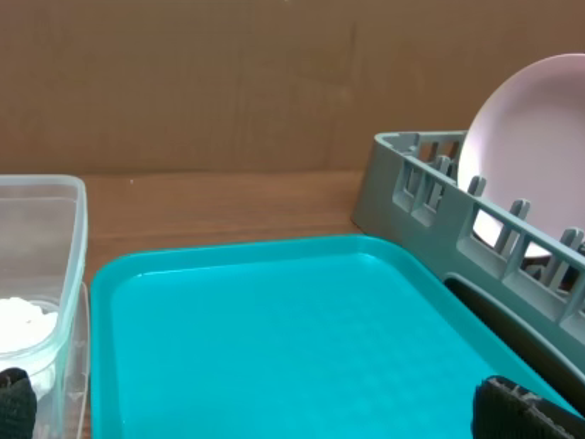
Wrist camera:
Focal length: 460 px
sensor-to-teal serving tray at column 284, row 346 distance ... 13.5 in
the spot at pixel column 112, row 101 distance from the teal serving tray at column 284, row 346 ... 14.7 in
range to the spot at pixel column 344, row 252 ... 18.6 in
